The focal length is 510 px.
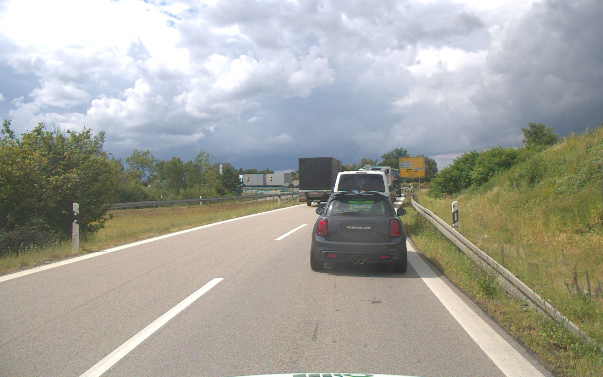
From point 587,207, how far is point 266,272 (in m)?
12.5

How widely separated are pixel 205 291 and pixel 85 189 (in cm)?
1496

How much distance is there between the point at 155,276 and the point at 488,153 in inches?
1913

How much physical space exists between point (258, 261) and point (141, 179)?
70534mm

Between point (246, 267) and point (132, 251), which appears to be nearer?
point (246, 267)

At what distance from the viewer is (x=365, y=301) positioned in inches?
259

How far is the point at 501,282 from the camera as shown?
24.5ft

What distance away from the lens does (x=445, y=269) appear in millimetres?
9211

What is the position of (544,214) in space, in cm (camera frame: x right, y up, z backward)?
(882, -102, -1883)

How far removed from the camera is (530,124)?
65.8 m

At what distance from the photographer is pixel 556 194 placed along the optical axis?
69.9 feet

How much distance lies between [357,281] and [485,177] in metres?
46.7

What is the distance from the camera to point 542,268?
920cm

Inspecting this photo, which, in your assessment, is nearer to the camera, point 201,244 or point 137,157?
point 201,244

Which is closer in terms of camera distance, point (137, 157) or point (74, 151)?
point (74, 151)

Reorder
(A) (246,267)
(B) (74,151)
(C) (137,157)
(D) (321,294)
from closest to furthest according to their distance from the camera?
(D) (321,294)
(A) (246,267)
(B) (74,151)
(C) (137,157)

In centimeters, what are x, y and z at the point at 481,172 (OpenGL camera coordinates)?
(1787, 127, -5169)

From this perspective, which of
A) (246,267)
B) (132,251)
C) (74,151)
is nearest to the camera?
(246,267)

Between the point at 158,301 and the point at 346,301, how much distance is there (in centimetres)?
253

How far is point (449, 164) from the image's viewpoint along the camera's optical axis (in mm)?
60380

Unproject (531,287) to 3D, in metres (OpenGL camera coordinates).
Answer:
(3.00, -1.30, -6.76)

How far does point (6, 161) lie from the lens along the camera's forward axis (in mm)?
16804

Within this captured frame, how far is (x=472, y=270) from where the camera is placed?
8527mm
